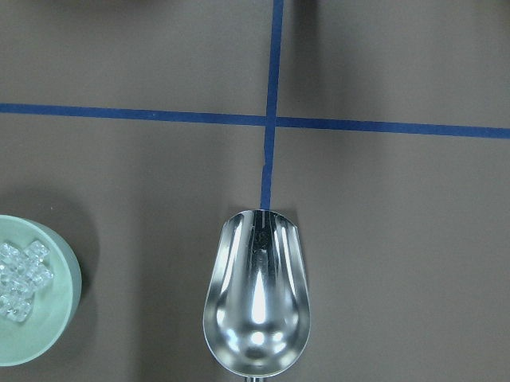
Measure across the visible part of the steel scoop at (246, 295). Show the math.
Physical span: about 9.5 cm
Endpoints: (207, 295), (307, 295)
Apparent span = 307 - 207 = 100 px
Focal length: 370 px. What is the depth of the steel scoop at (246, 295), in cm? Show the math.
Distance from the camera = focal length * physical span / apparent span = 370 * 9.5 / 100 = 35.1 cm
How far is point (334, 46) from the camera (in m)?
0.37
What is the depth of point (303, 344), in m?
0.34
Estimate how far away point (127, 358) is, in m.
0.38
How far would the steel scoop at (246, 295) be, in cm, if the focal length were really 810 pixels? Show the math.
Distance from the camera = focal length * physical span / apparent span = 810 * 9.5 / 100 = 77.0 cm
